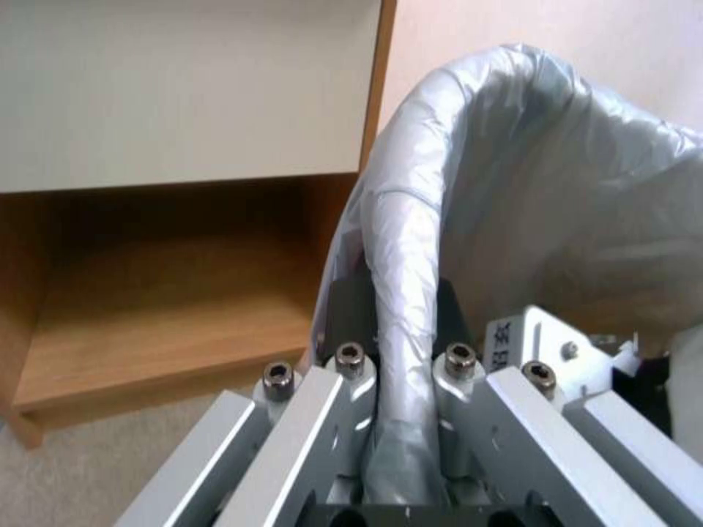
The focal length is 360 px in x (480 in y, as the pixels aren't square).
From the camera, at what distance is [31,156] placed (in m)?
0.257

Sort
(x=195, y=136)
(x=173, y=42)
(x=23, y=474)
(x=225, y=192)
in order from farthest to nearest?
(x=225, y=192), (x=23, y=474), (x=195, y=136), (x=173, y=42)

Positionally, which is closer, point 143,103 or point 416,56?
point 143,103

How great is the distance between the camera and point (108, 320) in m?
0.460

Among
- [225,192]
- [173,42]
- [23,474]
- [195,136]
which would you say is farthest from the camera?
[225,192]

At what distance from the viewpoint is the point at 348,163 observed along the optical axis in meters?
0.345

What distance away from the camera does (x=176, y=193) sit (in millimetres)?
620

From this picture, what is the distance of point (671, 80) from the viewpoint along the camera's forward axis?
3.074 feet

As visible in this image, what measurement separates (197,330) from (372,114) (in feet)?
1.039

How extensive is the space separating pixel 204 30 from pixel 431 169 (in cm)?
21.0

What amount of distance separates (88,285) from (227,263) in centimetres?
18.2

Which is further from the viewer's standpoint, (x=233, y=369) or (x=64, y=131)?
(x=233, y=369)

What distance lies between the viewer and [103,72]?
24.3cm

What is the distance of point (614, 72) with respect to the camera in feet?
2.836

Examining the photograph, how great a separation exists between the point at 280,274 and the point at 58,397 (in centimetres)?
28.7

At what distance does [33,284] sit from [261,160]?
34.8 centimetres

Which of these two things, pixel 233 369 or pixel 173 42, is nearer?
pixel 173 42

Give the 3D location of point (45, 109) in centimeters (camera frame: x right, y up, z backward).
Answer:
(-21.0, 8.0, -24.4)

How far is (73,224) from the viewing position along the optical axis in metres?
0.543

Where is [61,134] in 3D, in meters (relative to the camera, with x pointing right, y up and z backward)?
(-0.209, 0.070, -0.256)

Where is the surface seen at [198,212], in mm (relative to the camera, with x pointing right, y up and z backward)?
(-257, 65, -603)

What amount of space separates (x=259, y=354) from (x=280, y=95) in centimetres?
27.1

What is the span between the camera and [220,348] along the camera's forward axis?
46.7cm
